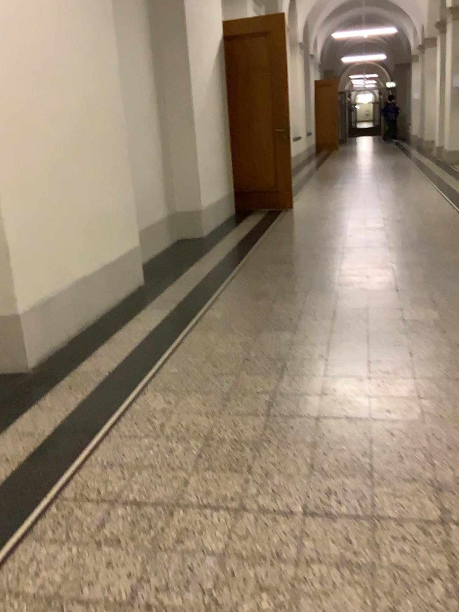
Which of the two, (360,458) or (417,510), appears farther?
(360,458)

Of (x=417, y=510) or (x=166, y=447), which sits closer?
(x=417, y=510)

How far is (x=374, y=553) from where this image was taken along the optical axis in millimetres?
1656

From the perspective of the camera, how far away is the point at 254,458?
2.16 metres

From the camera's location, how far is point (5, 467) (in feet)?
7.28

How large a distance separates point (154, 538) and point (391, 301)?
96.1 inches

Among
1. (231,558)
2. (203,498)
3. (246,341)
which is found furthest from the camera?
(246,341)

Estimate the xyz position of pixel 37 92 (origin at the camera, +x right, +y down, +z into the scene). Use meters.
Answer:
(-0.98, -1.08, 3.07)

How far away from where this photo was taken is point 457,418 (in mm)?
2332

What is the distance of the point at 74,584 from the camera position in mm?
1628

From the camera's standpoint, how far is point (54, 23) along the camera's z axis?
3227 mm

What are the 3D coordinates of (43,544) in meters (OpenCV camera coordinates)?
(-0.54, 0.69, 1.80)

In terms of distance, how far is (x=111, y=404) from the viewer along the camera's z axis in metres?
2.67

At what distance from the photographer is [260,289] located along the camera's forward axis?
4.22m

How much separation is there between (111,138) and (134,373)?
5.89 feet

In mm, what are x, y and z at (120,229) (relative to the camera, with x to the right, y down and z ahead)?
(-757, -528, 4210)

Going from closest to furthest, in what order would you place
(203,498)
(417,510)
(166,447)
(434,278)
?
(417,510), (203,498), (166,447), (434,278)

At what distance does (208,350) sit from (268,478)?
1.28 metres

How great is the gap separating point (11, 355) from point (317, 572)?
2.03 meters

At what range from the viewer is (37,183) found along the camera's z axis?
10.2 feet

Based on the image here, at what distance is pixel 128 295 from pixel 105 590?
2869 mm

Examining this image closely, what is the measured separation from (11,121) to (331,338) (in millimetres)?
1938

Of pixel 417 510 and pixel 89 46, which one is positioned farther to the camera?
pixel 89 46
